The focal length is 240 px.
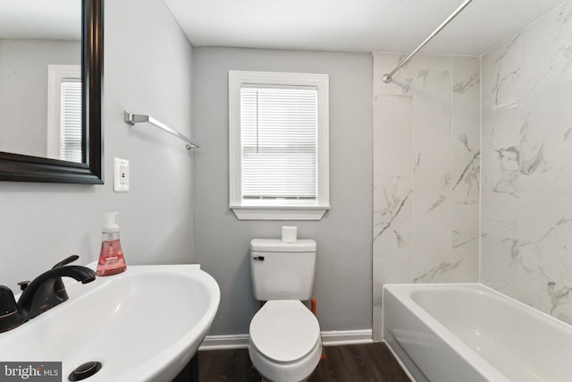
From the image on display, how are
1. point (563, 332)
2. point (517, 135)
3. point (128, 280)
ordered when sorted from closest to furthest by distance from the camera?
1. point (128, 280)
2. point (563, 332)
3. point (517, 135)

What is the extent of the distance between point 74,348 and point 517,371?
2.06m

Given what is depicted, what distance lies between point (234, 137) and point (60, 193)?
1138mm

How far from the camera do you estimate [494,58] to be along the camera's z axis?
169 cm

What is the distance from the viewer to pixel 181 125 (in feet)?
4.97

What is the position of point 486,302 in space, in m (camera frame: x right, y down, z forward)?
(1.39, 0.77, 1.65)

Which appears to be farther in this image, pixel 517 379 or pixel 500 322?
pixel 500 322

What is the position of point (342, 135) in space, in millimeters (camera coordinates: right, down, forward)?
(417, -408, 1754)

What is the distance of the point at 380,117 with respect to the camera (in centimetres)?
176

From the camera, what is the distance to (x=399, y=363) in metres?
1.56

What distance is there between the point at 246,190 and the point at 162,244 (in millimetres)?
682

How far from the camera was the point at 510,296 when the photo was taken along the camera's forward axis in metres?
1.58

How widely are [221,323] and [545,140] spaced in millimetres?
2352

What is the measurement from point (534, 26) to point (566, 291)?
1.53 meters

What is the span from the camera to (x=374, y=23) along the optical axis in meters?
1.46

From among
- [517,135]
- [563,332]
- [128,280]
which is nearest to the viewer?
[128,280]

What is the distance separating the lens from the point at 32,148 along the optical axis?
22.8 inches

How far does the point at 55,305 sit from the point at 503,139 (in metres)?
2.35

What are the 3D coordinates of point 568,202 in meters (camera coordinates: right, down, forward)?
(1.50, 0.06, 1.27)

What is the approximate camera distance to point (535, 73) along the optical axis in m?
1.42

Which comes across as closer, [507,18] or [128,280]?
[128,280]

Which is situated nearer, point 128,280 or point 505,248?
point 128,280

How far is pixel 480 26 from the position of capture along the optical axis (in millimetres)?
1478
